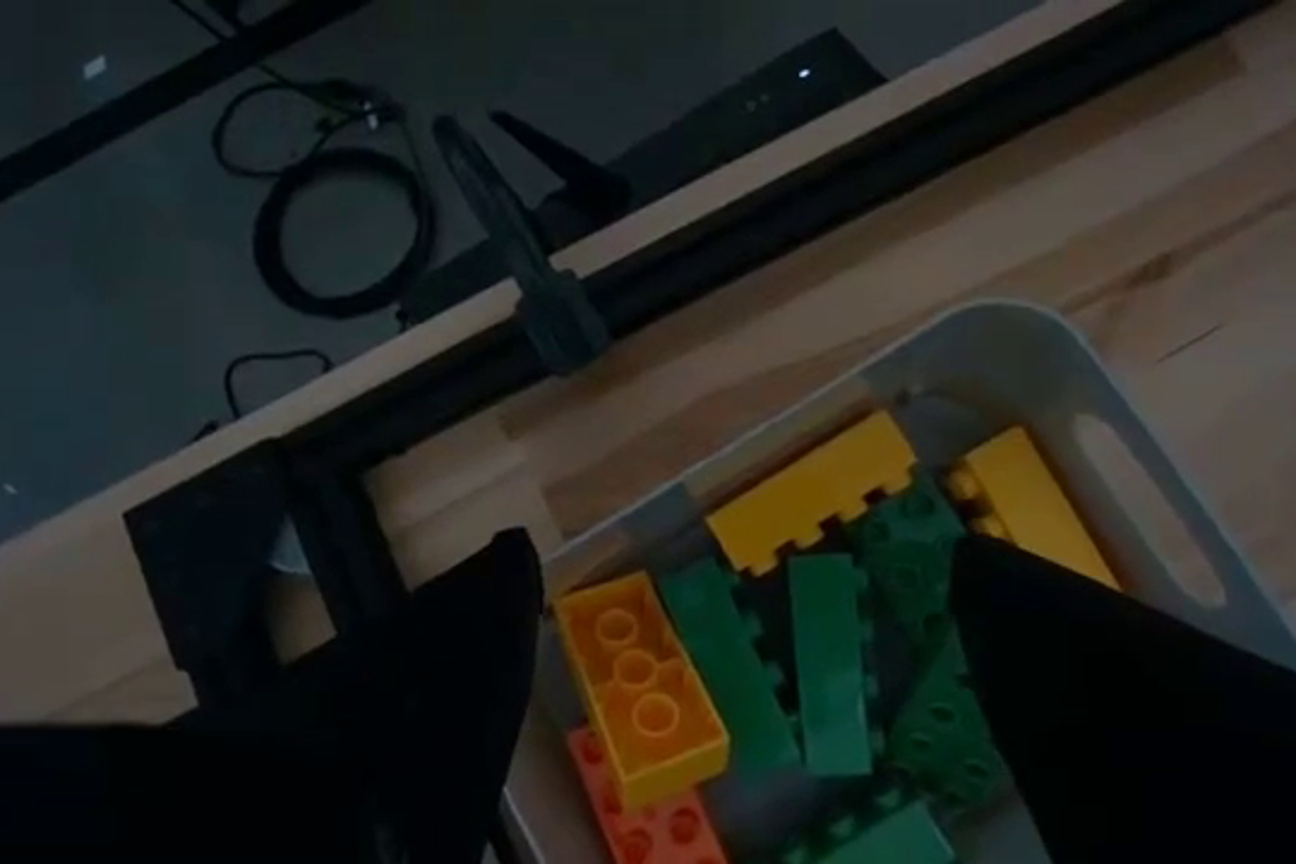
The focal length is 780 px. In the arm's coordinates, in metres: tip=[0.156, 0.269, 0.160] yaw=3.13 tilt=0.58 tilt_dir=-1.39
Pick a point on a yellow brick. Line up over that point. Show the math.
Yellow brick: at (810, 488)
Where the gripper would land: (776, 594)
Gap right in the image ≈ 0.011 m
Gap up in the image ≈ 0.030 m
Image right, in the arm's axes = (cos(yaw), sin(yaw)) = (cos(3.13), sin(3.13)) = (-1.000, 0.012)
Image up, in the arm's axes = (-sin(yaw), cos(yaw)) = (-0.012, -1.000)
Move = gap right · image right + gap up · image up = 0.011 · (-1.000, 0.012) + 0.030 · (-0.012, -1.000) = (-0.011, -0.030) m
Target = tip + move = (0.156, 0.269) + (-0.011, -0.030) = (0.145, 0.239) m
Distance to move = √((-0.011)² + (-0.030)²) = 0.032 m
Lined up before the move (within 0.02 m)? 0.032 ≥ 0.02, so no
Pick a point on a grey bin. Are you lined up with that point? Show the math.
Grey bin: at (1165, 493)
Where the gripper would land: (776, 594)
Gap right in the image ≈ 0.094 m
Gap up in the image ≈ 0.022 m
Image right, in the arm's axes = (cos(yaw), sin(yaw)) = (cos(3.13), sin(3.13)) = (-1.000, 0.012)
Image up, in the arm's axes = (-sin(yaw), cos(yaw)) = (-0.012, -1.000)
Move = gap right · image right + gap up · image up = 0.094 · (-1.000, 0.012) + 0.022 · (-0.012, -1.000) = (-0.094, -0.021) m
Target = tip + move = (0.156, 0.269) + (-0.094, -0.021) = (0.062, 0.248) m
Distance to move = √((-0.094)² + (-0.021)²) = 0.096 m
Lined up (within 0.02 m)? 0.096 ≥ 0.02, so no
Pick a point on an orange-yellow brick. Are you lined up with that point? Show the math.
Orange-yellow brick: at (637, 685)
Where the gripper would land: (776, 594)
Gap right in the image ≈ -0.041 m
Gap up in the image ≈ -0.026 m
Image right, in the arm's axes = (cos(yaw), sin(yaw)) = (cos(3.13), sin(3.13)) = (-1.000, 0.012)
Image up, in the arm's axes = (-sin(yaw), cos(yaw)) = (-0.012, -1.000)
Move = gap right · image right + gap up · image up = -0.041 · (-1.000, 0.012) + (-0.026) · (-0.012, -1.000) = (0.041, 0.026) m
Target = tip + move = (0.156, 0.269) + (0.041, 0.026) = (0.197, 0.295) m
Distance to move = √(0.041² + 0.026²) = 0.049 m
Lined up (within 0.02 m)? 0.049 ≥ 0.02, so no
